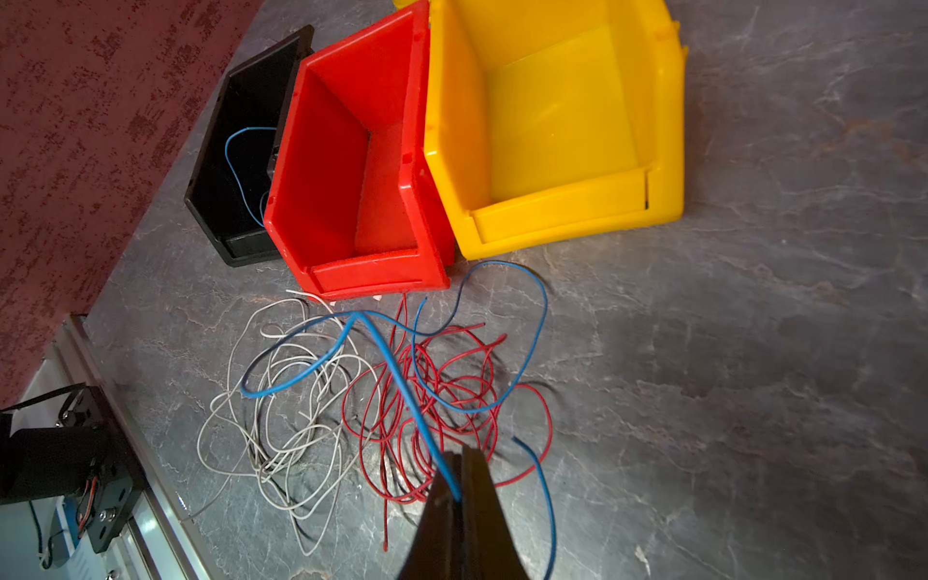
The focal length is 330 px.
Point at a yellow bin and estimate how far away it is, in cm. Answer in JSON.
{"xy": [556, 107], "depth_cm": 24.2}
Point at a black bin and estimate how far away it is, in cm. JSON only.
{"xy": [253, 103], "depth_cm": 34.6}
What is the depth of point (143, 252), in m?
0.480
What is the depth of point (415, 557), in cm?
6.0
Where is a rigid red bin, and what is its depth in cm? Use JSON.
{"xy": [355, 220], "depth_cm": 29.5}
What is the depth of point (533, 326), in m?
0.206
